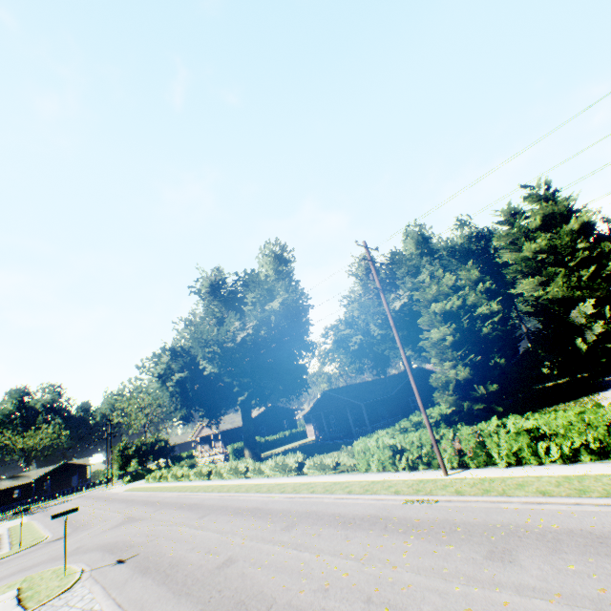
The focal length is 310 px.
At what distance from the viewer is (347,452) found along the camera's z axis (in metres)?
19.2

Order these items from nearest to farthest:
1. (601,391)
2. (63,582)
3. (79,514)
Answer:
(63,582) → (601,391) → (79,514)

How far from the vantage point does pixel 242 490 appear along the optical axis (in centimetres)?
2138

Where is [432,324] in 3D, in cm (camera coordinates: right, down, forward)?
(1090, 159, 2612)

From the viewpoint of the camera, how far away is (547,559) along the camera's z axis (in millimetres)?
6484

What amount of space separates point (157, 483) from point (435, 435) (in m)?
40.0

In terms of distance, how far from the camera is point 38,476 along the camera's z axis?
2571 inches

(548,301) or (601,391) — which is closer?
(601,391)

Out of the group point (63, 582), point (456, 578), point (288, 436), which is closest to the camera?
point (456, 578)

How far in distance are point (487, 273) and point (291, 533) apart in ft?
218

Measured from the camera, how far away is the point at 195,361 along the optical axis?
109 feet

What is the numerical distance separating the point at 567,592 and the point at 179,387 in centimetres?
3116

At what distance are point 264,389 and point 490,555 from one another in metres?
25.1

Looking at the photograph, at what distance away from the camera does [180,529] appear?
52.3 feet

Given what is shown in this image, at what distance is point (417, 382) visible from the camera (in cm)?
3700

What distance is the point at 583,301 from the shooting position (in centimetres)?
3553

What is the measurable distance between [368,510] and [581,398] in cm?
2129

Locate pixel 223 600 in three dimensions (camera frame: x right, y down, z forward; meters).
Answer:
(-2.17, 7.85, 8.12)

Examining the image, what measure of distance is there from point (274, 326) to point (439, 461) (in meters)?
19.9

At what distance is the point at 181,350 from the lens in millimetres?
33500

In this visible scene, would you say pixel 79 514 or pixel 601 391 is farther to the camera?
pixel 79 514

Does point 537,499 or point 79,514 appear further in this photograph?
point 79,514

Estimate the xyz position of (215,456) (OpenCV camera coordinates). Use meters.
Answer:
(-13.77, 23.09, 46.62)
